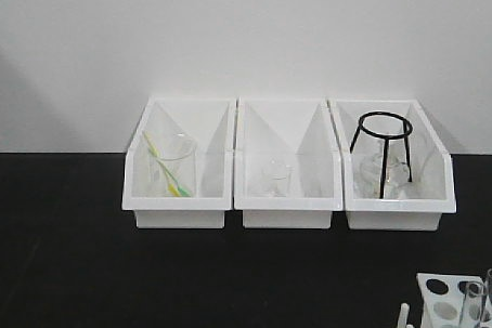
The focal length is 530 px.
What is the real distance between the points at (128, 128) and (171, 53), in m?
0.165
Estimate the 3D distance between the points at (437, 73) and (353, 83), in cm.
14.5
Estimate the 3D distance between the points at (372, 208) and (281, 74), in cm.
28.3
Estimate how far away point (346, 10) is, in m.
0.870
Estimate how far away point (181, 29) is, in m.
0.889
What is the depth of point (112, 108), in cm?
94.7
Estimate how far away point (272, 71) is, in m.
0.920
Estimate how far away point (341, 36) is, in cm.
88.9
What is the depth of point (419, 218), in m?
0.781
